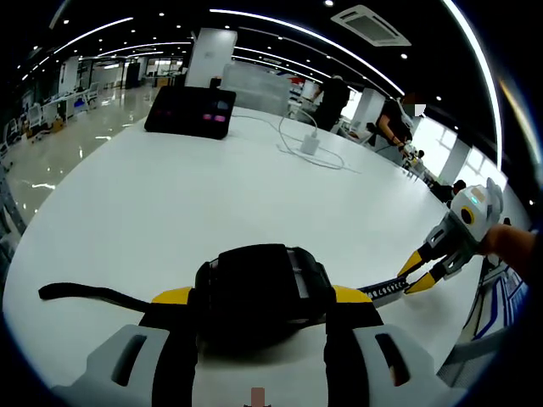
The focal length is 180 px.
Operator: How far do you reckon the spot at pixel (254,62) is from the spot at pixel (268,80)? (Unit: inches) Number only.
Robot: 221.3
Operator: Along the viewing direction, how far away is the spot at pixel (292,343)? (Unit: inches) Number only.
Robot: 4.8
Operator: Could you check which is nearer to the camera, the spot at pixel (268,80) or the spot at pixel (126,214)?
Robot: spot at pixel (126,214)
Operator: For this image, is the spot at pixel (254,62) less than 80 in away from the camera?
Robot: Nope.
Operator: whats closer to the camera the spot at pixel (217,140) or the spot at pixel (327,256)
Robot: spot at pixel (327,256)
